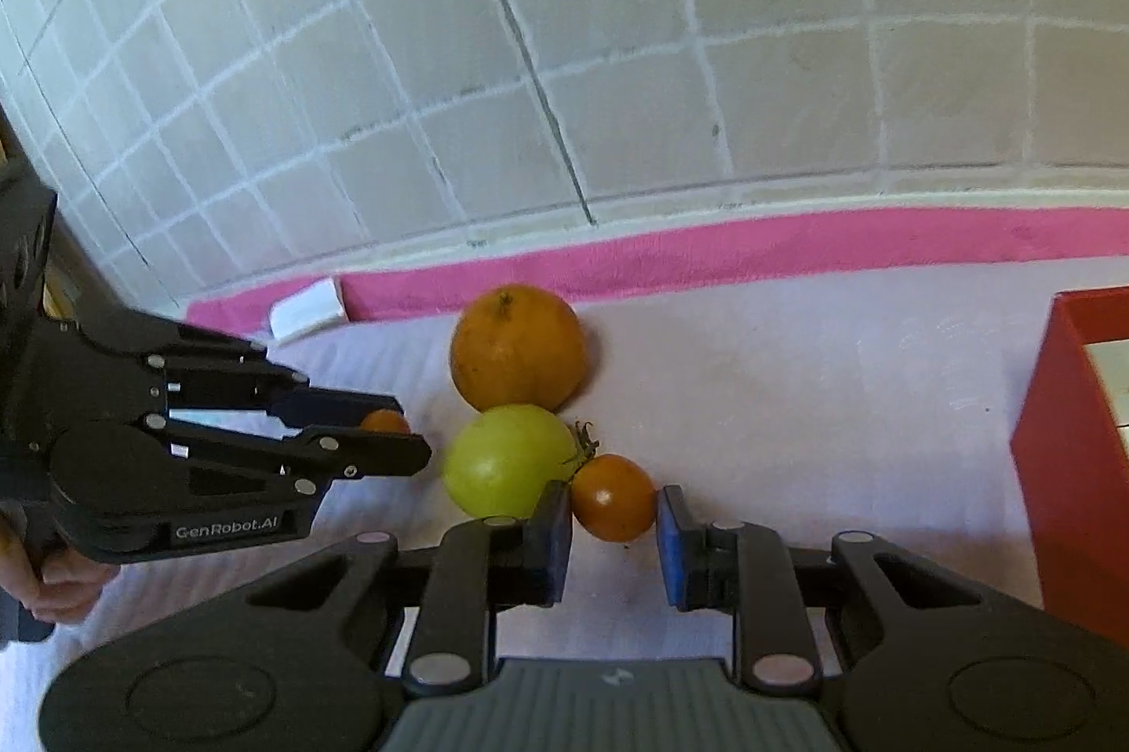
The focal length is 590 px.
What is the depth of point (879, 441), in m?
0.188
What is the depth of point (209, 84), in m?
0.281
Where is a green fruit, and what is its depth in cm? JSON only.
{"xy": [496, 472], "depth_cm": 19.2}
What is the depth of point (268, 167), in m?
0.323
